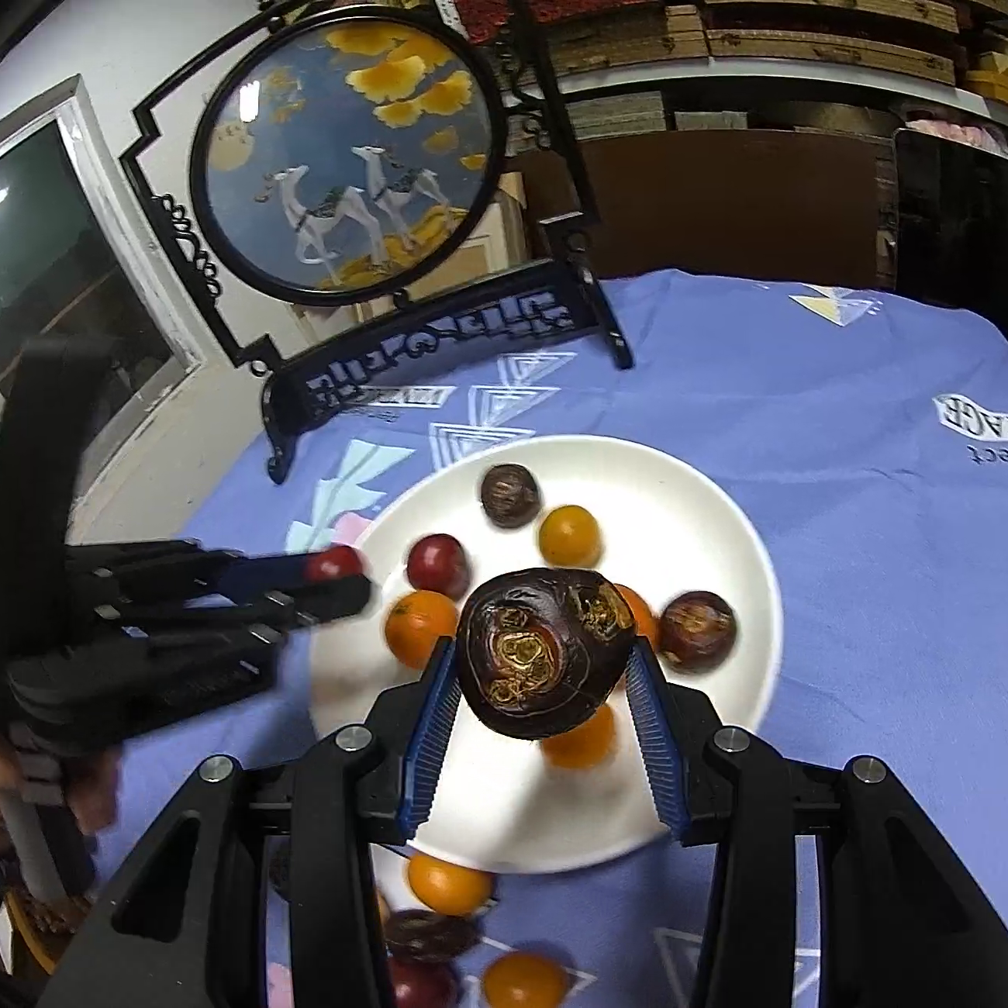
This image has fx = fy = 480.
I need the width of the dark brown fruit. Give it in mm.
41
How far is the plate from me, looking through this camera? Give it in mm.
261
